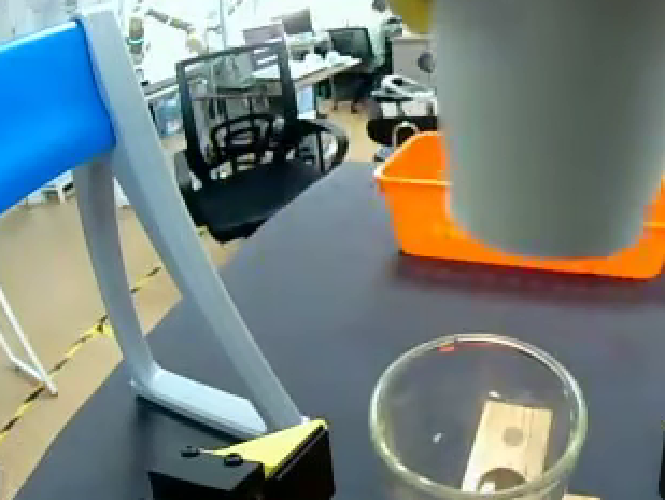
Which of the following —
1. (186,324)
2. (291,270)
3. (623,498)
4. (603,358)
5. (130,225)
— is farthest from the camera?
(130,225)

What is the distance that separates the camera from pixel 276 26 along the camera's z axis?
2.14 metres

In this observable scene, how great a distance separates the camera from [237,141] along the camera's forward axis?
1.74 metres

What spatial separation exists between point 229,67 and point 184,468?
5.722 ft

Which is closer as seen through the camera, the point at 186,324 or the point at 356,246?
the point at 186,324

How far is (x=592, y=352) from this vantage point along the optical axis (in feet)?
0.98

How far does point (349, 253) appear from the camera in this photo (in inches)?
19.14

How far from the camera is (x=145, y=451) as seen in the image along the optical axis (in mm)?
299

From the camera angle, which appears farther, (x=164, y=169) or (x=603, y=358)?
(x=603, y=358)

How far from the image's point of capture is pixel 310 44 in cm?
478.7

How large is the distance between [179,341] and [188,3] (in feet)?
18.46

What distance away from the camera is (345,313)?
0.40 metres

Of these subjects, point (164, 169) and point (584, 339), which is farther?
point (584, 339)

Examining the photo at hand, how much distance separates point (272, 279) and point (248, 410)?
18.5 centimetres

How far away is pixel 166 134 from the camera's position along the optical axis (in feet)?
14.99

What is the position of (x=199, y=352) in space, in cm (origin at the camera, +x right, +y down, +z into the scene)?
(-12.2, 8.6, 38.7)

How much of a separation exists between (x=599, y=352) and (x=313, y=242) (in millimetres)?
326

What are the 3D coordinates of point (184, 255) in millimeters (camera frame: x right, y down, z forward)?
(-78, 2, 227)

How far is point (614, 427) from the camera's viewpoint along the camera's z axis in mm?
237

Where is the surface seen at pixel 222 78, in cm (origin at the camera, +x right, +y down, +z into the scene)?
(-46.3, -63.8, 165.7)

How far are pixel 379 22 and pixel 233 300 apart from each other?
4.34 meters

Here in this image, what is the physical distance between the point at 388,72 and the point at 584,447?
14.204 ft

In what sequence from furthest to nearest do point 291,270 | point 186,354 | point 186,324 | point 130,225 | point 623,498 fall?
point 130,225 → point 291,270 → point 186,324 → point 186,354 → point 623,498
